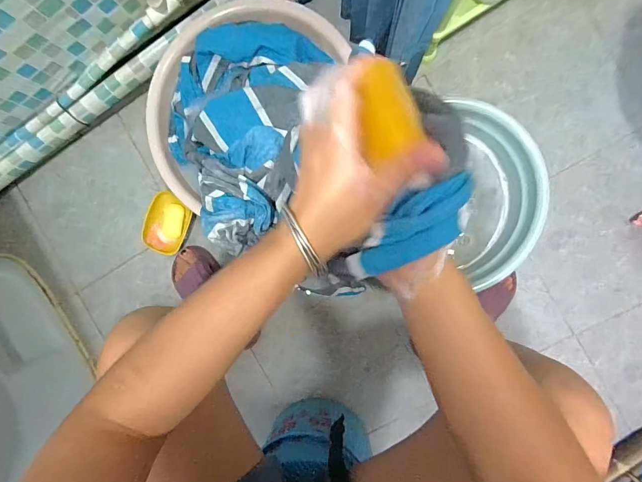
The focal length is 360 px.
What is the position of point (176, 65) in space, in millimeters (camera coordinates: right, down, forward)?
(-266, -316, 648)

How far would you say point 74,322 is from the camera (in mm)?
780

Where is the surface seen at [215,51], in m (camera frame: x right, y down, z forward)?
(-0.188, -0.328, 0.631)

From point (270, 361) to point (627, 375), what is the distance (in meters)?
0.734

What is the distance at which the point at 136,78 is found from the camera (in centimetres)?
70.1

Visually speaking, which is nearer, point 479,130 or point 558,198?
point 479,130

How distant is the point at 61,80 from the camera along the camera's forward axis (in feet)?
2.146

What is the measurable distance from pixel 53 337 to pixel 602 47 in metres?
1.308

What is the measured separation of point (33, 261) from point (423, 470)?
92.1cm

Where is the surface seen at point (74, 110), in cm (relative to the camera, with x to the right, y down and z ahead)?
(-49.5, -25.9, 68.8)

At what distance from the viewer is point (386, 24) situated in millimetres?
568

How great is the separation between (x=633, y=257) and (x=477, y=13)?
550 mm

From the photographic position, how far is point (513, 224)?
669 millimetres

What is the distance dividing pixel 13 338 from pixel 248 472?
0.696 m

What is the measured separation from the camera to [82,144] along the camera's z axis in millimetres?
776

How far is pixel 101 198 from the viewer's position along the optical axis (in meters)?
0.778

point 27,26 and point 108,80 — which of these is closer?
point 27,26

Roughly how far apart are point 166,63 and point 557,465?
0.747m

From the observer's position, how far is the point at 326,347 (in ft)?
2.547

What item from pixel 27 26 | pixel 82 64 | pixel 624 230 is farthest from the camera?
pixel 624 230

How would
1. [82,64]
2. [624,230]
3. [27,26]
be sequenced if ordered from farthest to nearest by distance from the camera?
[624,230], [82,64], [27,26]

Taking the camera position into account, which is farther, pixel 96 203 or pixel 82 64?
pixel 96 203

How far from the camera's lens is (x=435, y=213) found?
0.224 m
